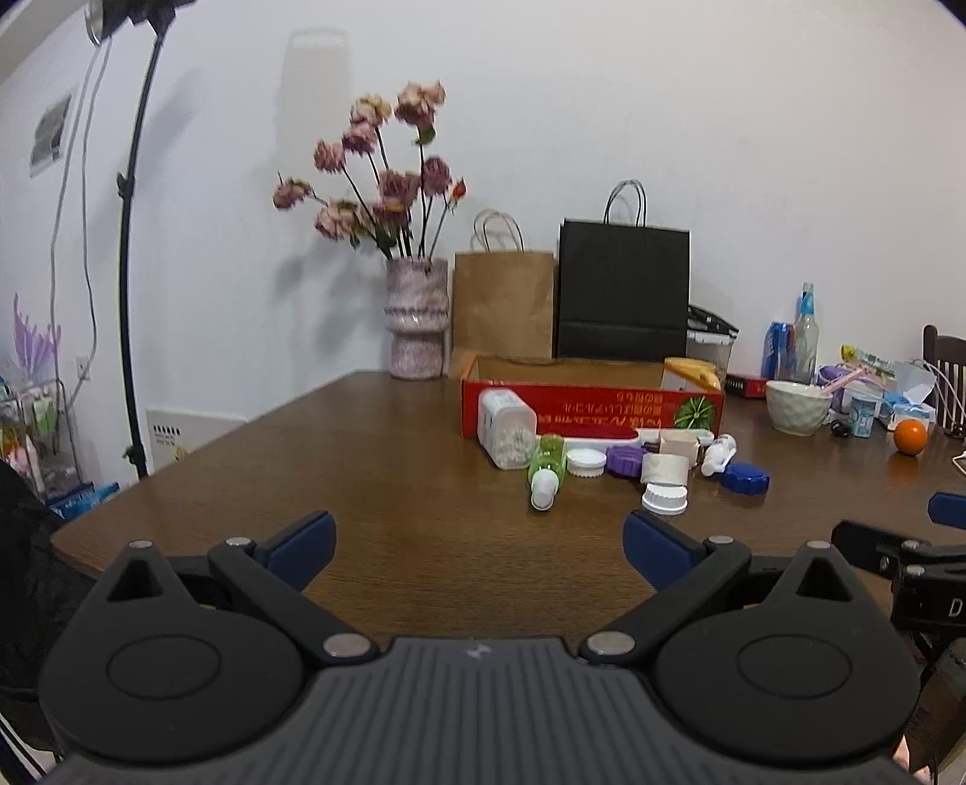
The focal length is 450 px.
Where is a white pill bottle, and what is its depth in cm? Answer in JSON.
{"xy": [505, 428], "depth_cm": 43.7}
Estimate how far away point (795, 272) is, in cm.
84.6
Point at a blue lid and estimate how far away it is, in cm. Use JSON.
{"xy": [745, 478], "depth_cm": 38.3}
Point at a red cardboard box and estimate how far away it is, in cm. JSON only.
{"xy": [591, 407], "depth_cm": 51.8}
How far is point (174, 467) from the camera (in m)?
0.403
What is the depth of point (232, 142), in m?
0.925
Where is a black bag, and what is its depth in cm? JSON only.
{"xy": [621, 290], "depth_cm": 81.0}
